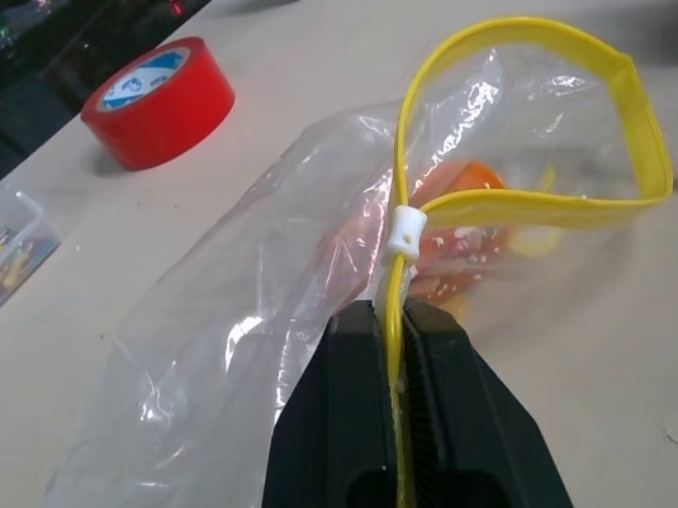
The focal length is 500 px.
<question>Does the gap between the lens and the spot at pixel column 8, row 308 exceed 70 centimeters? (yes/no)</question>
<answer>no</answer>
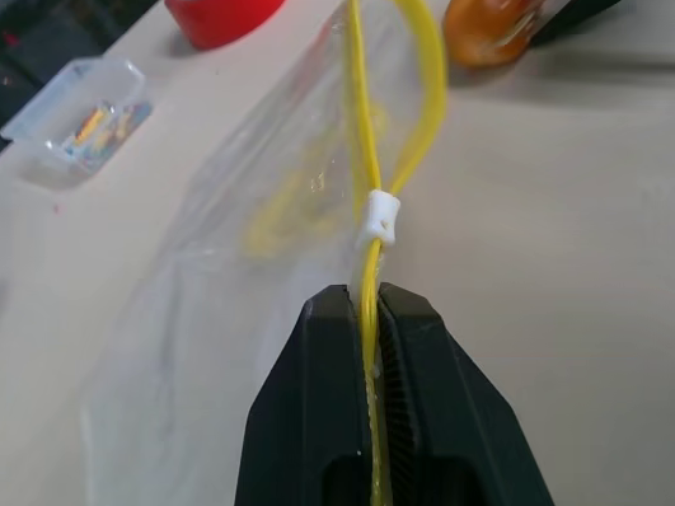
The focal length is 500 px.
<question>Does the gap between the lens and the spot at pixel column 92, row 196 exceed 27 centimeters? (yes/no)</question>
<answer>yes</answer>
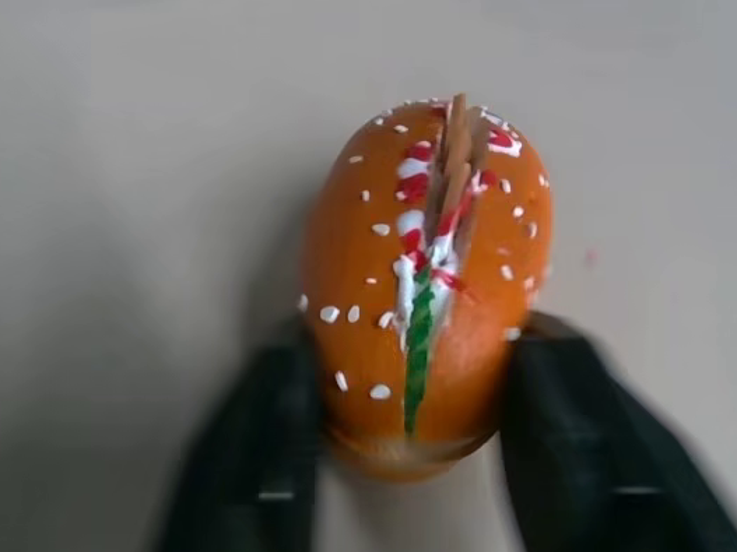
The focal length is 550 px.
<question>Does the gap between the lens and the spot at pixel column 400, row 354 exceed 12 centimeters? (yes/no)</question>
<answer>no</answer>
